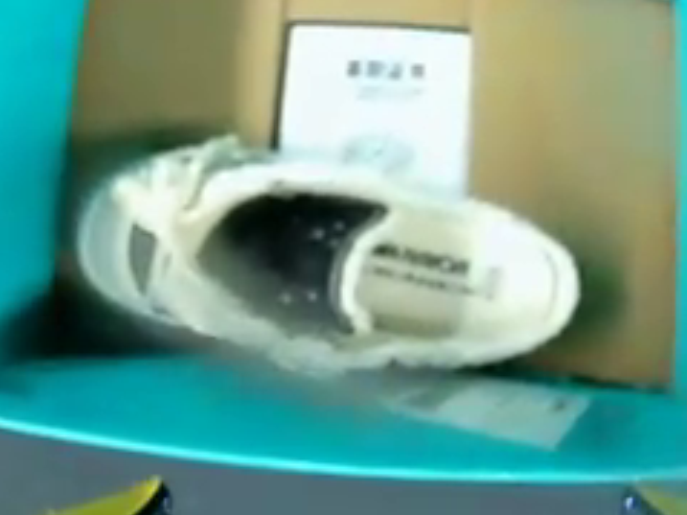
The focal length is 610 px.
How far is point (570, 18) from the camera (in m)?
0.340
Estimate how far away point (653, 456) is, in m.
0.205
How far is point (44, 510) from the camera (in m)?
0.345
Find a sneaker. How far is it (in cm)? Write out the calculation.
Pixel: (314, 263)
Opposite edges: (300, 369), (350, 168)
Apparent span = sqrt((350 - 300)^2 + (369 - 168)^2) = 207 px
Real span ≈ 8.7 cm
Depth = focal length * real span / apparent span = 610 * 8.7 / 207 = 25.6 cm
